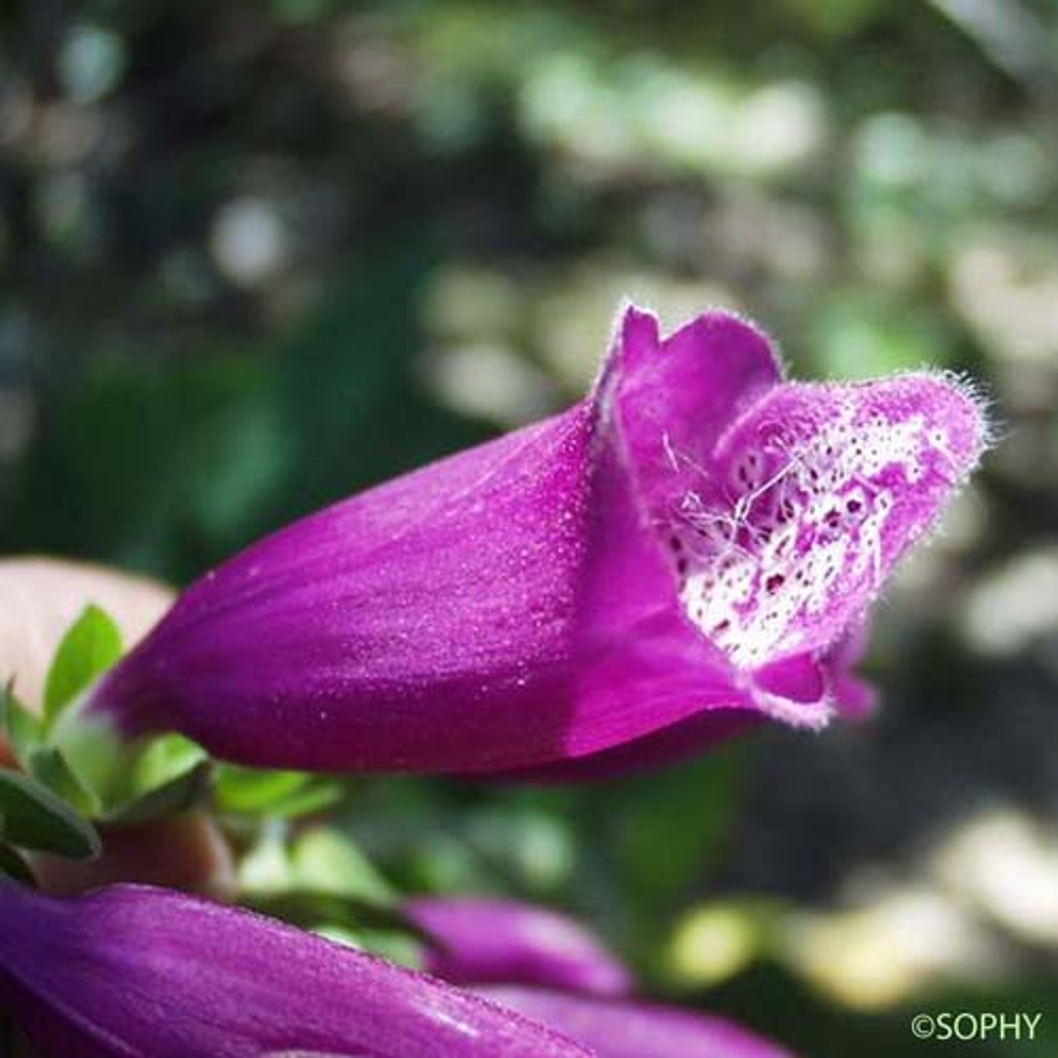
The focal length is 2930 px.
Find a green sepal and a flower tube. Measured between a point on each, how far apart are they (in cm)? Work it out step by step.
Green sepal: at (274, 792), depth ≈ 16.5 cm
Flower tube: at (568, 574), depth ≈ 14.1 cm
Offset across the image ≈ 2.1 cm
Depth offset = 16.5 − 14.1 = 2.4 cm
Total distance = √(offset across the image² + depth offset²) = √(2.1² + 2.4²) = 3.2 cm
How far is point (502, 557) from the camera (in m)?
0.14
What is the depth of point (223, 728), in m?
0.15
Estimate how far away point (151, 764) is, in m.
0.16
